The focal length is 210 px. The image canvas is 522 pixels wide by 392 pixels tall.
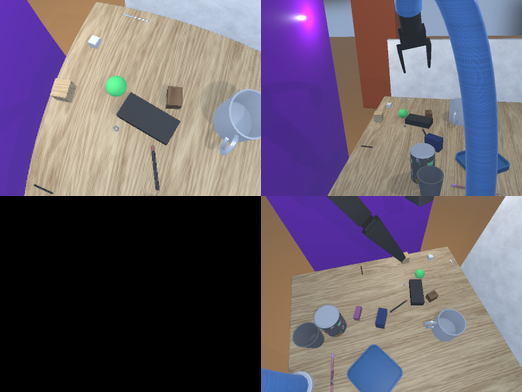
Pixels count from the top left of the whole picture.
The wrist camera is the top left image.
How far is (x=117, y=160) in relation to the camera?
0.376 metres

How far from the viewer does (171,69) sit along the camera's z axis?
0.418 m

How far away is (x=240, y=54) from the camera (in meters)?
0.420

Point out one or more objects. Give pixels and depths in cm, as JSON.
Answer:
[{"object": "box", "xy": [148, 118], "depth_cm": 36.7}, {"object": "ball", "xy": [116, 86], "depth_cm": 37.5}, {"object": "pencil", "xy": [154, 169], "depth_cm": 36.0}, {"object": "mug", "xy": [245, 118], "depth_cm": 37.5}]

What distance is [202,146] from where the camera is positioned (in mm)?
370

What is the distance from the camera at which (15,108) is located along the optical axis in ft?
2.196

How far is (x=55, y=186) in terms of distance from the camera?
37.2cm

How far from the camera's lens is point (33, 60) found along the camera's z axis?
70.9cm

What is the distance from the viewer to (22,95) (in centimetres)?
69.5
